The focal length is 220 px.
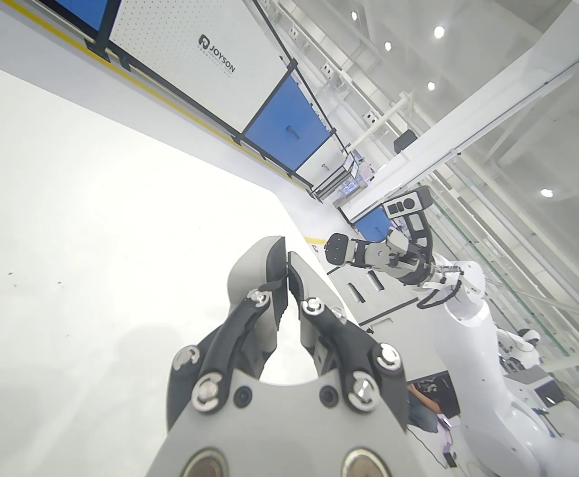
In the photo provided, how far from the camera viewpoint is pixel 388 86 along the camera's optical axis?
400.6 cm

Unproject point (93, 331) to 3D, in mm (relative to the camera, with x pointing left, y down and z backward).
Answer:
(175, 71, -183)

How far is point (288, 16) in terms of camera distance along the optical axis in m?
3.864

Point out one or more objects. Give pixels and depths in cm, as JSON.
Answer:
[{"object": "thin black strip", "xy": [268, 288], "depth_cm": 10.1}]

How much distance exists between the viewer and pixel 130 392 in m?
0.178

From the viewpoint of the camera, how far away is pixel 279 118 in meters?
2.432

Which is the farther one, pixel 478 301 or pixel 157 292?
pixel 478 301

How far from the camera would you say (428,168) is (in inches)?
116.72

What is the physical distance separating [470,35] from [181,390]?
4.393m

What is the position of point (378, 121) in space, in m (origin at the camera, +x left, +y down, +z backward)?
(-1.793, -2.533, -3.935)

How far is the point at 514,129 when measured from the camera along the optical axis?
2.800m

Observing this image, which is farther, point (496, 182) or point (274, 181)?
point (496, 182)

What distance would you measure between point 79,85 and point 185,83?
81.6 centimetres

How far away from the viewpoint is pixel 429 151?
2.894 meters

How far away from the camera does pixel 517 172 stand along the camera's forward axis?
3.175 m

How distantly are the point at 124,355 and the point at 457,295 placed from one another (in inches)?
18.10

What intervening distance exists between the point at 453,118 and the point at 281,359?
3.724m
